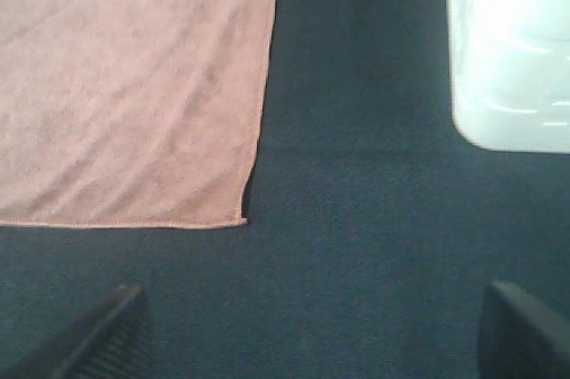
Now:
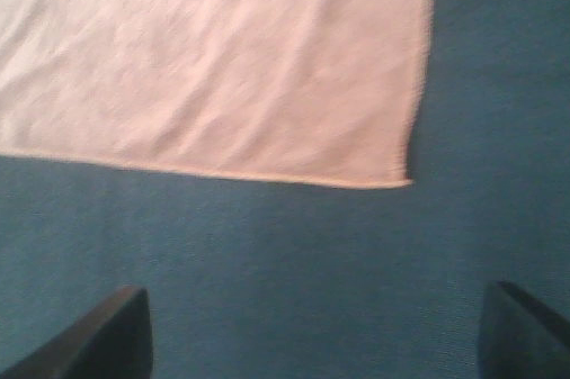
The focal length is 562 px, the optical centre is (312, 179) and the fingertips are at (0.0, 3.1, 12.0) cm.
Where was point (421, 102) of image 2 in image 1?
[253, 169]
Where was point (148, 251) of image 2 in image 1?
[8, 296]
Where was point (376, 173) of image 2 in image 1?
[221, 216]
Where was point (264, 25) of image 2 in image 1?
[140, 116]
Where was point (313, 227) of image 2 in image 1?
[168, 263]
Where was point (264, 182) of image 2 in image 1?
[130, 229]
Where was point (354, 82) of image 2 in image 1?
[206, 156]
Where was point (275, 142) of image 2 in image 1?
[142, 198]
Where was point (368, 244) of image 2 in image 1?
[212, 271]
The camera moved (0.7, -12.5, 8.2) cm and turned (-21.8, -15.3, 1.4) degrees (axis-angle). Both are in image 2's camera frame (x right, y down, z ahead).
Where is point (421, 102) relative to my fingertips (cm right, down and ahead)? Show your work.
Same point in image 1: (253, 169)
Lens distortion: small
With the camera's turn undone = (253, 169) rotated by (21.8, 15.3, -1.4) degrees = (404, -60)
Shift in y = -60 − 102 = -162 px
Pixels from centre = -60 − 179 = -239 px
Depth = (focal length × move down − pixels from centre × move ahead) / shift = (562 × (-12.5) − (-239) × 8.2) / (-162) = (-7025 − (-1959.8)) / (-162) = -5065.2 / (-162) = 31.3 cm
Right of the camera = (x − centre x) × depth / focal length = (421 − 312) × 31.3 / 562 = 6.1 cm
Down from the camera = (y − centre y) × depth / focal length = (102 − 179) × 31.3 / 562 = -4.3 cm
Offset = (right, down, depth) − fingertips = (6.1, -4.3, 31.3) − (0.0, 3.1, 12.0) = (6.1, -7.4, 19.3) cm
Between the fingers? no
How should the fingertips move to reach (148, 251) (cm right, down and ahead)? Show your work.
Same point in image 1: (8, 296)
Lens distortion: small
With the camera's turn undone = (8, 296) rotated by (21.8, 15.3, -1.4) degrees = (184, 82)
Shift in y = 82 − 251 = -169 px
Pixels from centre = 82 − 179 = -97 px
Depth = (focal length × move down − pixels from centre × move ahead) / shift = (562 × (-12.5) − (-97) × 8.2) / (-169) = (-7025 − (-795.4)) / (-169) = -6229.6 / (-169) = 36.9 cm
Right of the camera = (x − centre x) × depth / focal length = (148 − 312) × 36.9 / 562 = -10.8 cm
Down from the camera = (y − centre y) × depth / focal length = (251 − 179) × 36.9 / 562 = 4.7 cm
Offset = (right, down, depth) − fingertips = (-10.8, 4.7, 36.9) − (0.0, 3.1, 12.0) = (-10.8, 1.6, 24.9) cm
Between the fingers? no
